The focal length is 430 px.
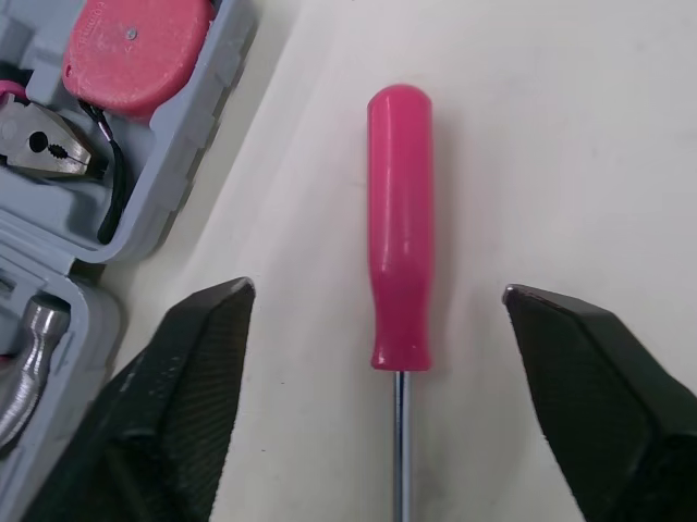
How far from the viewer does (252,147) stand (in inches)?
6.24

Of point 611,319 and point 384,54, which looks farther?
point 384,54

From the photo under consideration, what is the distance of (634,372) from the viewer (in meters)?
0.062

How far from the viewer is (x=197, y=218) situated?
0.523 ft

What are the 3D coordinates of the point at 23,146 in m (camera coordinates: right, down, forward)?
(-0.127, -0.046, 0.164)

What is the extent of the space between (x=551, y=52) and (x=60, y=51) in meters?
0.186

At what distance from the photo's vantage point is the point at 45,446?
144 mm

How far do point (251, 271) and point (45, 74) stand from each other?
0.390 ft

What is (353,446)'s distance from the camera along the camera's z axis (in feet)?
0.434

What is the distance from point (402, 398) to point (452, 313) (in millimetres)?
30

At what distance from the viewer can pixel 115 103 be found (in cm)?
15.3

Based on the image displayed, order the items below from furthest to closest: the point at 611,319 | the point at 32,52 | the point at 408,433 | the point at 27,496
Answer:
the point at 32,52 > the point at 27,496 > the point at 408,433 > the point at 611,319

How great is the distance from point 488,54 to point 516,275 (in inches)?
2.94

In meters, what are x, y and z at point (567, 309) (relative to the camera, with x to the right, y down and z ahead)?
(0.039, 0.008, 0.076)

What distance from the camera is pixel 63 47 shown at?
6.68 inches

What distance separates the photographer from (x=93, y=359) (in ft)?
0.481

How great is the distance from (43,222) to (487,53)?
6.78 inches

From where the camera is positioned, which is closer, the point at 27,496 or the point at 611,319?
the point at 611,319

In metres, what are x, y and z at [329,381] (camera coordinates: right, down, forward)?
(-0.006, 0.038, 0.138)

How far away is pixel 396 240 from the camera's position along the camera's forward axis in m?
0.122

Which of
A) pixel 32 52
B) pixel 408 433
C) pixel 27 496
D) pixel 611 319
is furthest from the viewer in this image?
pixel 32 52

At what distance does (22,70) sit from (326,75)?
5.14 inches

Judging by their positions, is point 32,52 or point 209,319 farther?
point 32,52
